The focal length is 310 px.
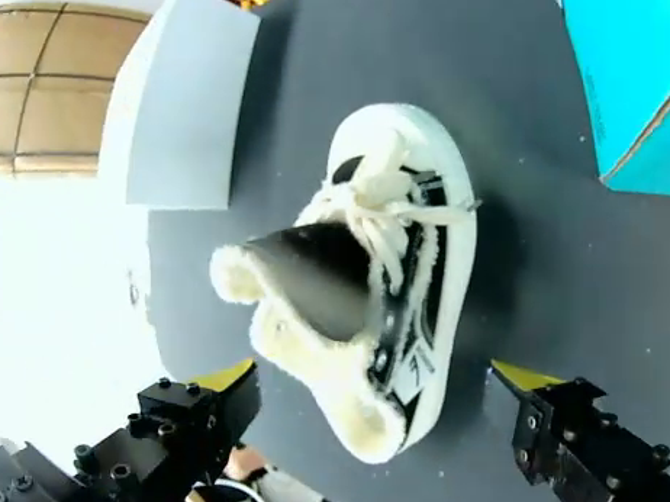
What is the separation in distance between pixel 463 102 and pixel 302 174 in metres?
0.163

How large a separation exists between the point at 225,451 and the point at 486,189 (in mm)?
201

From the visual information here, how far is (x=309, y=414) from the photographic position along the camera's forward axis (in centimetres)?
30.3

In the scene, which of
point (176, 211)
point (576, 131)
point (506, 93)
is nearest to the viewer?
point (576, 131)

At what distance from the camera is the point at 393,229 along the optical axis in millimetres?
150

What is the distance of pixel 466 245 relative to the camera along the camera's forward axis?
175 millimetres

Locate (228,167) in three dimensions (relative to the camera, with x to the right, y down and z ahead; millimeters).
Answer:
(-139, -107, 372)

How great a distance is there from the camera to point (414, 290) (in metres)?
0.160

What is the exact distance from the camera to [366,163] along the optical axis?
0.515 ft

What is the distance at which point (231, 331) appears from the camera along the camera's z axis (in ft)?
1.287

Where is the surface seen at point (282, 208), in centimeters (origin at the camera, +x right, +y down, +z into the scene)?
(-5.5, -4.4, 31.2)

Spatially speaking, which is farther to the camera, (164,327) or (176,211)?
(164,327)

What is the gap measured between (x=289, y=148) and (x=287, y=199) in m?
0.053

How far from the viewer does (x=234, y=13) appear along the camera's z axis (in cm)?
31.5

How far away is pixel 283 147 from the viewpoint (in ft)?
1.012

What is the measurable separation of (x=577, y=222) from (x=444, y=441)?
0.195 meters

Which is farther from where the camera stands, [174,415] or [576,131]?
[576,131]

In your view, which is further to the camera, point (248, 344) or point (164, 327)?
point (164, 327)

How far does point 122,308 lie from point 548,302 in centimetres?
164.0

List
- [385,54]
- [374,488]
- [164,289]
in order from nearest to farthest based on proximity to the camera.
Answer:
[385,54]
[374,488]
[164,289]

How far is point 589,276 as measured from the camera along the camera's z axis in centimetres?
14.0

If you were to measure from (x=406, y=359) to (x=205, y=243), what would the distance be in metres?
0.359

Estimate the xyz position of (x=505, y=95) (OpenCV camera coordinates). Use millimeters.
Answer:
(113, -110, 168)
